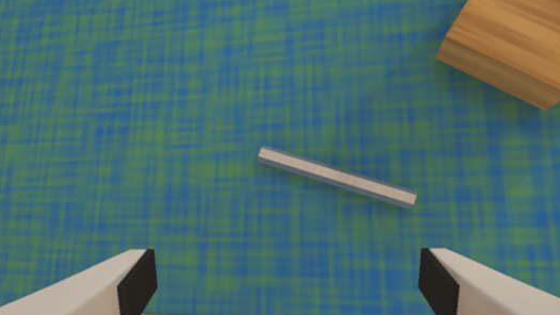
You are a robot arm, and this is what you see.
**The block at (530, 33) — depth in cm? Number only.**
14.5

**How far away from the viewer does the spot at (285, 238) sit in cm? Number only.**
16.8

**What depth does the camera see the spot at (166, 269) at in cm? Number only.**
17.6

**How far does the spot at (442, 193) lie from the point of view of this shot in cm? Number only.**
16.0

**The spot at (519, 116) is how far from the block at (530, 33) in cm? Number only.**
3.5

